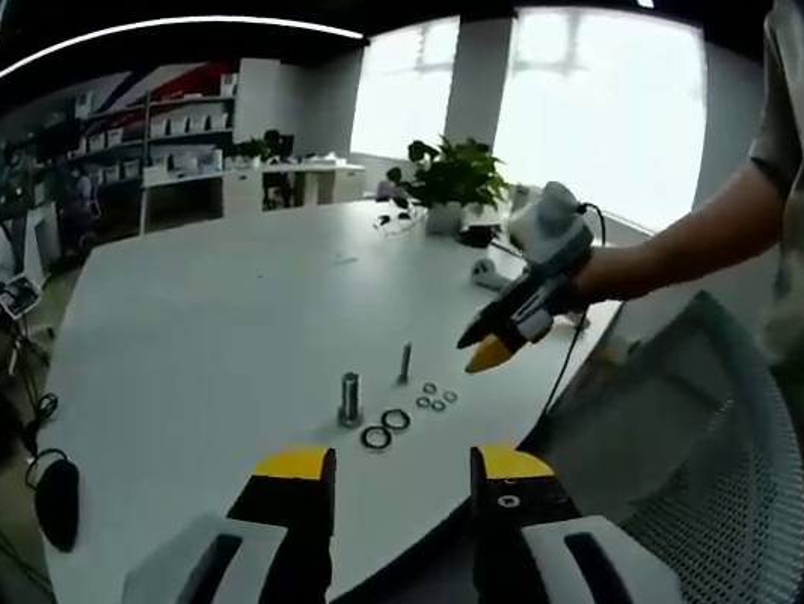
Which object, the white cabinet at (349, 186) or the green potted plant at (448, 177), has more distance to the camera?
the white cabinet
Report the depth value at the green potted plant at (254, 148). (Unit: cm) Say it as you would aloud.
two hundred ninety-nine centimetres
